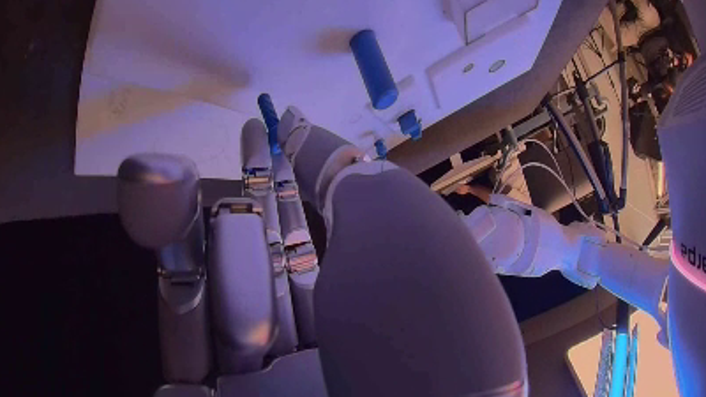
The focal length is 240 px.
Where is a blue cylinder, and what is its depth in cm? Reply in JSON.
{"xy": [380, 85], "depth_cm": 12.2}
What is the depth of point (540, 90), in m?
0.398
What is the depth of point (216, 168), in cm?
22.6
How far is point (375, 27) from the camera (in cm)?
14.0
